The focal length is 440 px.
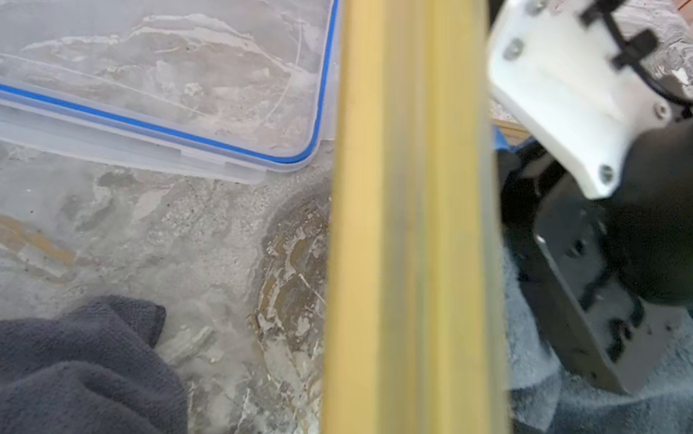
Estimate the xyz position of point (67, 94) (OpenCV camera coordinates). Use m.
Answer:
(-0.132, -0.055, 0.218)

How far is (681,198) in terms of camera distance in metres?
0.109

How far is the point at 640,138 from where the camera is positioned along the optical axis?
12.6 centimetres

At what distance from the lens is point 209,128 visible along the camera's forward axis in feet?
0.766

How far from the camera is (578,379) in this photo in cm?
13.6

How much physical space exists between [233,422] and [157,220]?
9.1cm

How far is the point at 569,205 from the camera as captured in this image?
0.128 metres

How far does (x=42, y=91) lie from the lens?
0.215 metres

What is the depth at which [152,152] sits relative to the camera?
22.1 centimetres

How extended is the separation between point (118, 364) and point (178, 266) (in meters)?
0.053

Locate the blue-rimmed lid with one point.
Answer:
(55, 14)

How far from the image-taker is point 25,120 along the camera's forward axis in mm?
209

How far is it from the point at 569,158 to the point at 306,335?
0.463 feet

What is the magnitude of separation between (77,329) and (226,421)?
0.227 ft

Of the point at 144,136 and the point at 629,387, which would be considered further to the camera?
the point at 144,136

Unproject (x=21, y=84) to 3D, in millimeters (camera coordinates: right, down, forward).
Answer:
(-149, -59, 214)

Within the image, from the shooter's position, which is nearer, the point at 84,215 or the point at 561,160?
the point at 561,160

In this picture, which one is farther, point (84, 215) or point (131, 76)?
point (131, 76)

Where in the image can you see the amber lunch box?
(410,198)
